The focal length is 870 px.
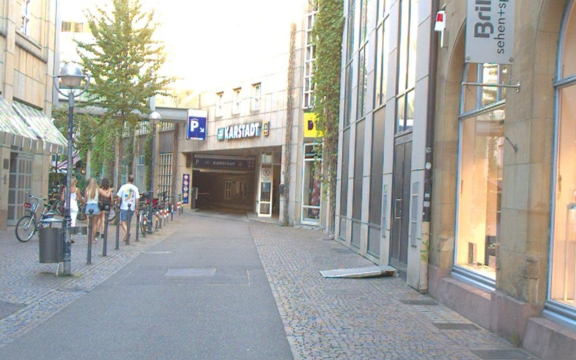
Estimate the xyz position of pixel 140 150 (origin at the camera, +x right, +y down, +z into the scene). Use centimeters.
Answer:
(-1008, -192, 5930)

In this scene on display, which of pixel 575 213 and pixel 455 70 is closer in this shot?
pixel 575 213

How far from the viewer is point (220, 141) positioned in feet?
145

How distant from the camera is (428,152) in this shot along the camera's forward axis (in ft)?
44.0

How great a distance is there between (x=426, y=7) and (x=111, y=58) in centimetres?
2110

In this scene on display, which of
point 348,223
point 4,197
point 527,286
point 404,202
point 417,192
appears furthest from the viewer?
point 4,197

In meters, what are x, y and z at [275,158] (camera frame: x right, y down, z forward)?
(-0.62, -1.02, 42.67)

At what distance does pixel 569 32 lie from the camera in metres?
8.75

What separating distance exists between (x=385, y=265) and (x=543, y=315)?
722 cm

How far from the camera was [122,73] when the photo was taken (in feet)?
110

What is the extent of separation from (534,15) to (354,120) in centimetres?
1384

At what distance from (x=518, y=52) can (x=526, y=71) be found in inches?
11.1

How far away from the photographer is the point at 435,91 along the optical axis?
13.2 m

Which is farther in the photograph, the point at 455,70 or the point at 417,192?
the point at 417,192

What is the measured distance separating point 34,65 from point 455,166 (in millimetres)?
19484

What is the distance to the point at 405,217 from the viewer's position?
50.1ft

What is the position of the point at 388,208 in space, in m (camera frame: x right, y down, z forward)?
(1.90, 0.52, 16.73)

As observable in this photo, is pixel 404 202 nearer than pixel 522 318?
No

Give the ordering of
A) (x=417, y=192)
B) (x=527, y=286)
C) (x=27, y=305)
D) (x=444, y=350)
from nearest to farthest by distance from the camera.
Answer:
(x=444, y=350)
(x=527, y=286)
(x=27, y=305)
(x=417, y=192)

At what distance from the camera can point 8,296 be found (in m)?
11.7

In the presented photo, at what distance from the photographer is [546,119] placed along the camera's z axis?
892 cm

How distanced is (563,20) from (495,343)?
3137mm

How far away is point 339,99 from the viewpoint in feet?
88.2
